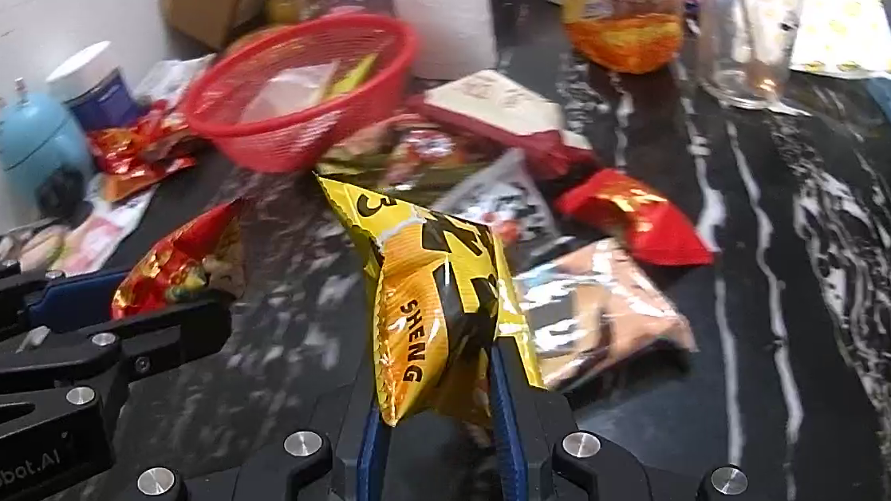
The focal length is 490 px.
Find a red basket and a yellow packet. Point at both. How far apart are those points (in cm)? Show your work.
Red basket: at (294, 140), depth ≈ 28.6 cm
Yellow packet: at (441, 302), depth ≈ 10.6 cm
Gap across the image ≈ 11.2 cm
Depth gap = 28.6 - 10.6 = 18.0 cm
Straight-line distance = sqrt(gap across the image^2 + depth gap^2) = sqrt(11.2^2 + 18.0^2) = 21.2 cm
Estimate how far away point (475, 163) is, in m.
0.240
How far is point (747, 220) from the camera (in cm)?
23.6
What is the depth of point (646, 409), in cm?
17.5
